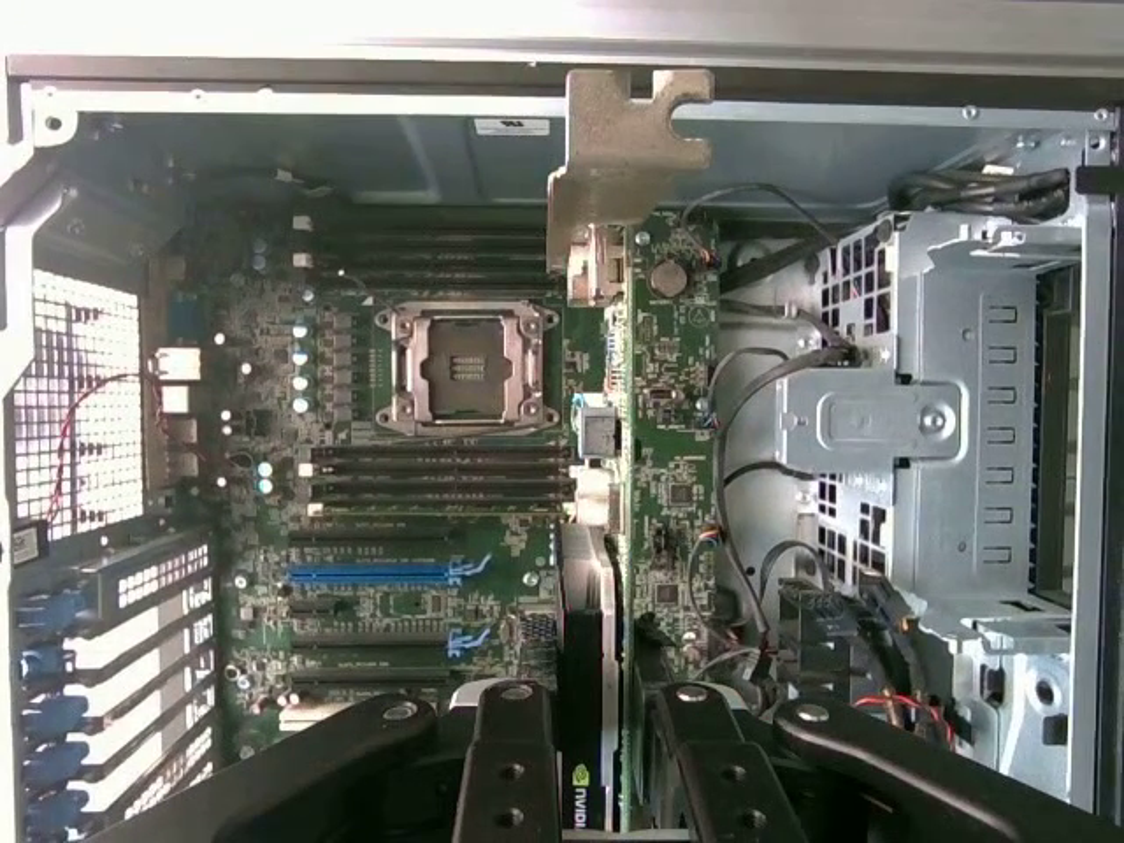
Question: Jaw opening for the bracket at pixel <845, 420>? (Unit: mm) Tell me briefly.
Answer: Close to 48 mm.

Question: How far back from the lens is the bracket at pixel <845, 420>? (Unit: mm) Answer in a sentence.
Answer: It's about 320 mm away.

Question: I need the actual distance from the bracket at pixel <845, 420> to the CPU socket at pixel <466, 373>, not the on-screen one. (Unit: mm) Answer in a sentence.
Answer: It comes to 200 mm.

